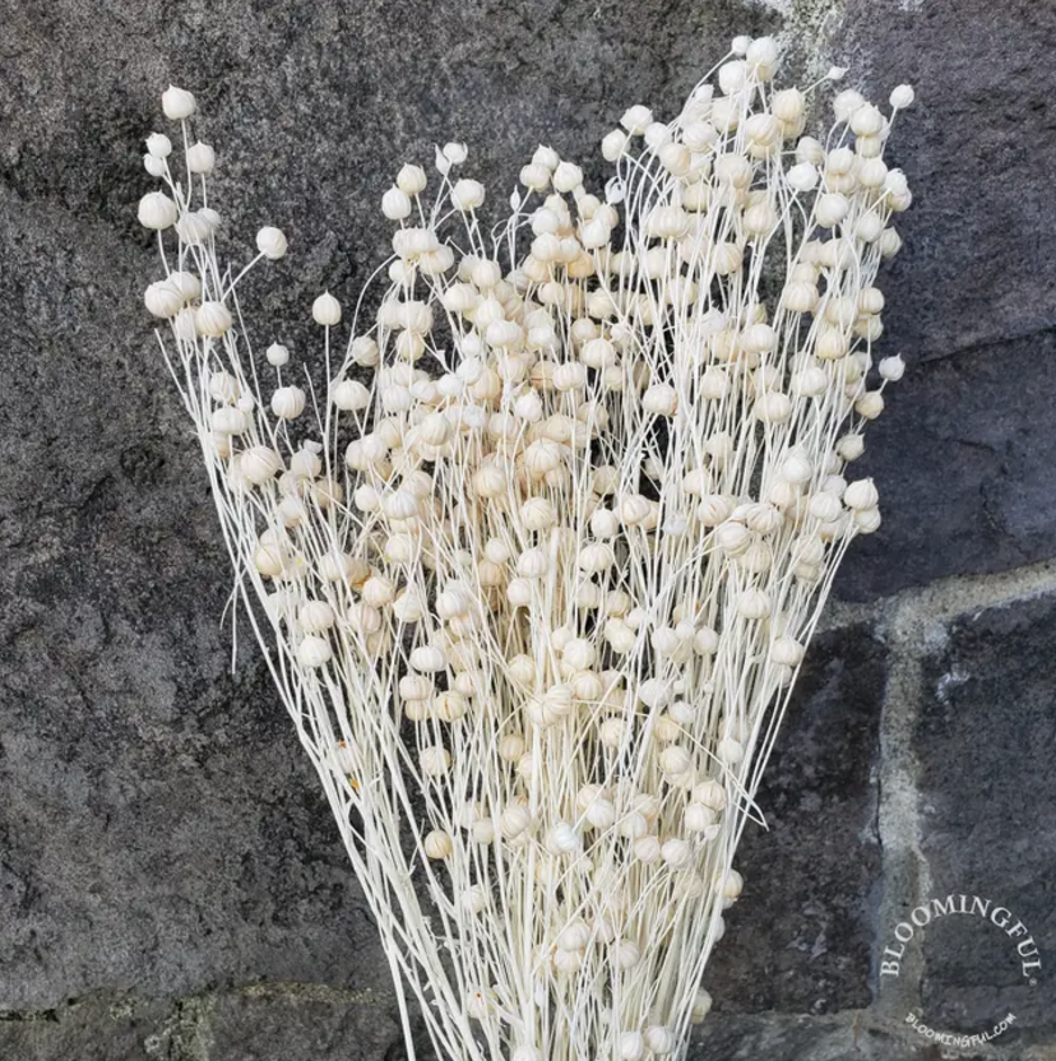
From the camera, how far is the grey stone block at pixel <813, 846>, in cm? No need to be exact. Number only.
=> 50
